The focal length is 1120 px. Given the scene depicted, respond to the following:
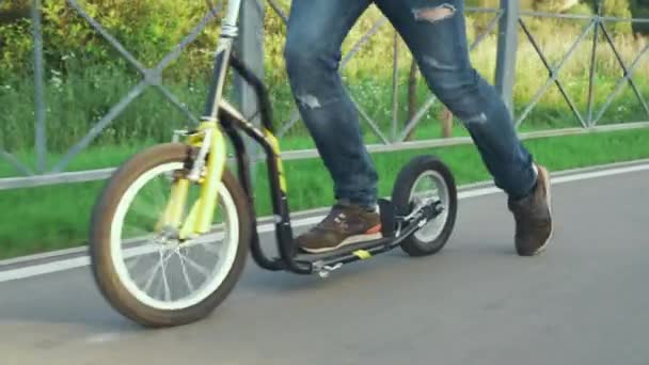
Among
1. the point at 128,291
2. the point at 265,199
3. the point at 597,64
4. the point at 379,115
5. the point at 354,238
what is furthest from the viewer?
the point at 597,64

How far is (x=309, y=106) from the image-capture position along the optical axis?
3852 mm

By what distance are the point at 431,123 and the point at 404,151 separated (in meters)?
1.05

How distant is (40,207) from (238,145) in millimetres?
1820

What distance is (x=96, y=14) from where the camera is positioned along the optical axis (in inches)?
258

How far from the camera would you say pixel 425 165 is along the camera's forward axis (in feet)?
14.7

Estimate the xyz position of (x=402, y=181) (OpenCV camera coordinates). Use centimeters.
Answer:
(31, 0, 436)

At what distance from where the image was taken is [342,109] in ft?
12.8

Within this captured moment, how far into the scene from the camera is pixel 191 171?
3.28 metres

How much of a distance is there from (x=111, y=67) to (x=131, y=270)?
132 inches

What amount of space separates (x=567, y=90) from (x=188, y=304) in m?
6.89

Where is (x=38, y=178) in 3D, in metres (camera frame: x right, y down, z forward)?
(-1.26, -0.02, 4.93)

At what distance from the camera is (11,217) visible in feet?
15.8

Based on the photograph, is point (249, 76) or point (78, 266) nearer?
point (249, 76)

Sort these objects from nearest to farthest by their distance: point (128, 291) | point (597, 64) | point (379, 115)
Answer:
point (128, 291), point (379, 115), point (597, 64)

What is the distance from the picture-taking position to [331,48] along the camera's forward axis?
3.78m

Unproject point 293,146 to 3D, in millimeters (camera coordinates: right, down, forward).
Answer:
(-186, -211, 6594)

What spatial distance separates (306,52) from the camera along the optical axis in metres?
3.73

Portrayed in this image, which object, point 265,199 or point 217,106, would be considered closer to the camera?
point 217,106

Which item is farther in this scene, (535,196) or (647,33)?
(647,33)

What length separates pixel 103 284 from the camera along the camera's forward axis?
314 centimetres

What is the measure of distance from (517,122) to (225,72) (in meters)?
5.09

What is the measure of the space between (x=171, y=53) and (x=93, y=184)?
2.48 ft
